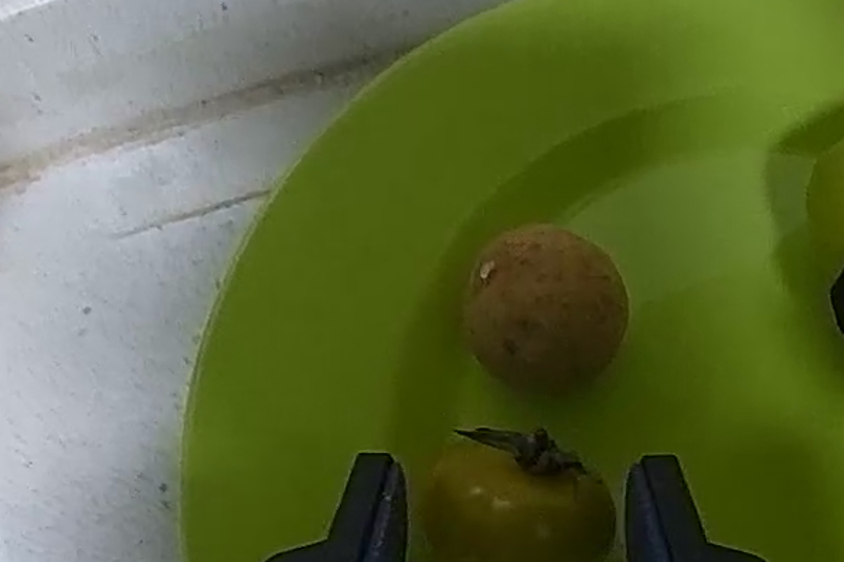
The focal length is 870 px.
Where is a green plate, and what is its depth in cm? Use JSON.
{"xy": [385, 177], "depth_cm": 15.9}
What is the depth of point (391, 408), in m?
0.143
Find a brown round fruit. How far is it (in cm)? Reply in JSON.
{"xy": [544, 307], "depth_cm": 13.6}
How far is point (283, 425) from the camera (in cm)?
13.5
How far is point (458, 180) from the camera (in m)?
0.163
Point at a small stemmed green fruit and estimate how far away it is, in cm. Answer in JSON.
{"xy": [516, 520], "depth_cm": 11.0}
